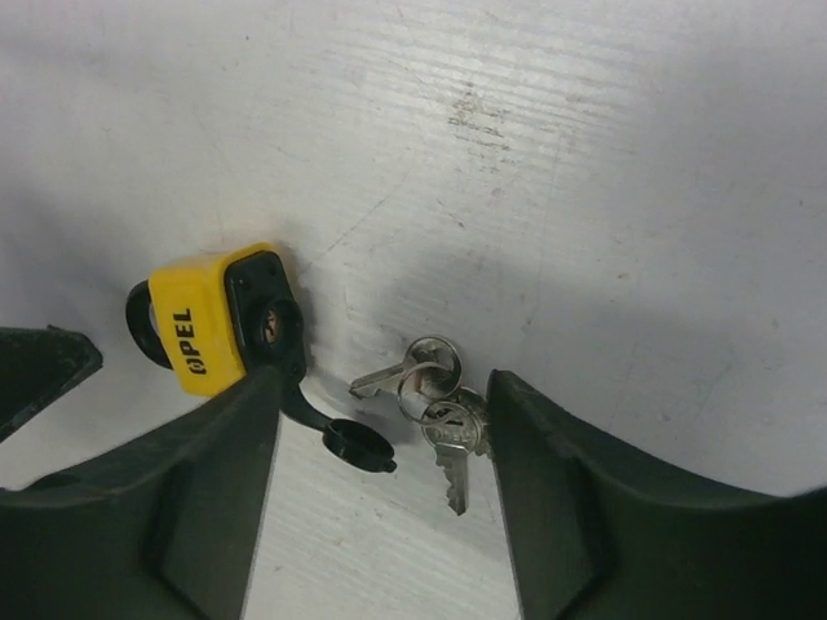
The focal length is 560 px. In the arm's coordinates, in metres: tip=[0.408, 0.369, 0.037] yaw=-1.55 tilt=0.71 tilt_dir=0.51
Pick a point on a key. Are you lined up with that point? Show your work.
Key: at (430, 349)
Going straight down, the gripper lands at: (412, 350)
Offset right in the image ~ 0.006 m
Offset up in the image ~ 0.001 m
Image right, in the arm's axes = (cos(yaw), sin(yaw)) = (cos(-1.55), sin(-1.55)) = (0.021, -1.000)
Image up, in the arm's axes = (-sin(yaw), cos(yaw)) = (1.000, 0.021)
Move = offset right * image right + offset up * image up = 0.006 * (0.021, -1.000) + 0.001 * (1.000, 0.021) = (0.001, -0.006) m
Goal = tip + move = (0.408, 0.369) + (0.001, -0.006) = (0.409, 0.363) m
Distance to move = sqrt(0.001**2 + (-0.006)**2) = 0.006 m
Lined up (within 0.02 m)? 0.006 < 0.02, so yes
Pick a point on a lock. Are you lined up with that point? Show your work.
Lock: at (213, 315)
Going straight down, the gripper lands at: (412, 350)
Offset right in the image ~ -0.050 m
Offset up in the image ~ 0.013 m
Image right, in the arm's axes = (cos(yaw), sin(yaw)) = (cos(-1.55), sin(-1.55)) = (0.021, -1.000)
Image up, in the arm's axes = (-sin(yaw), cos(yaw)) = (1.000, 0.021)
Move = offset right * image right + offset up * image up = -0.050 * (0.021, -1.000) + 0.013 * (1.000, 0.021) = (0.012, 0.050) m
Goal = tip + move = (0.408, 0.369) + (0.012, 0.050) = (0.420, 0.419) m
Distance to move = sqrt(0.012**2 + 0.050**2) = 0.051 m
Lined up (within 0.02 m)? 0.051 >= 0.02, so no
